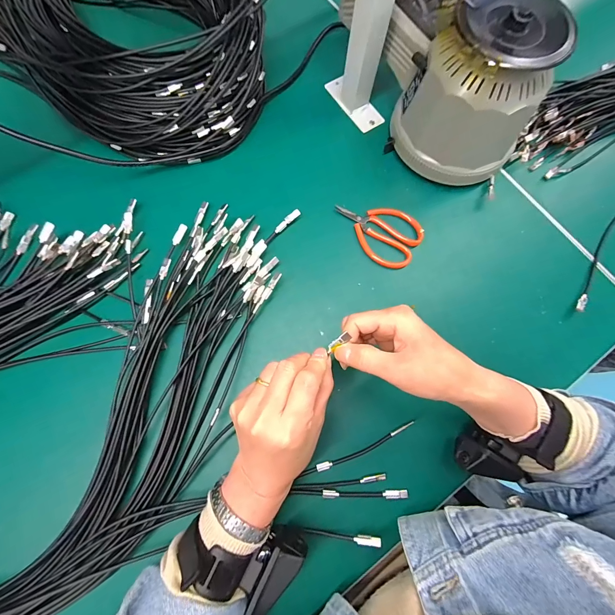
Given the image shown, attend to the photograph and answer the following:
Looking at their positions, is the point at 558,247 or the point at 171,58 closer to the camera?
the point at 171,58

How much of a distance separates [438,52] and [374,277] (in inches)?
9.65

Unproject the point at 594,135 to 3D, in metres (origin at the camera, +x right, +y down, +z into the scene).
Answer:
(0.414, -0.248, 0.443)

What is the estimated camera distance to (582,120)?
0.43 metres

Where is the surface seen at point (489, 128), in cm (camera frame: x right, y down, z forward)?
(19.9, -19.6, 33.5)

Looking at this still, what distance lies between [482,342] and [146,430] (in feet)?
1.30

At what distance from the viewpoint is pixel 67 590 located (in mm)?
280

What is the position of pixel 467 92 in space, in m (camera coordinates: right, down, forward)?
(0.163, -0.220, 0.314)

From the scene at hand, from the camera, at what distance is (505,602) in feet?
0.64

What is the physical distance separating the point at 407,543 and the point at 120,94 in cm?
55.4

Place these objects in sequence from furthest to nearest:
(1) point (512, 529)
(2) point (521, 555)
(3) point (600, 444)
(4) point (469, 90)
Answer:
(4) point (469, 90) > (3) point (600, 444) > (1) point (512, 529) > (2) point (521, 555)

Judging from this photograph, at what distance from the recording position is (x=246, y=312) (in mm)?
361

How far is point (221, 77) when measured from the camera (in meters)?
0.36

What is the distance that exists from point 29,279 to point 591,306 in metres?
0.67

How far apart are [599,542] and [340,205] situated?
14.79 inches

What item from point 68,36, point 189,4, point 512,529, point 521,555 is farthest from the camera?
point 189,4

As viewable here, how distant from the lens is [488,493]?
0.38 metres

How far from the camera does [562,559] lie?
0.19 meters

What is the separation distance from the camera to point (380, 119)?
435mm

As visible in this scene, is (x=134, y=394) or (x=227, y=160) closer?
(x=134, y=394)

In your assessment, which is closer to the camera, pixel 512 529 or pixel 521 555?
pixel 521 555

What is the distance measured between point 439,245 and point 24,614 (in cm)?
56.8

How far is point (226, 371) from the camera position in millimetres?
350
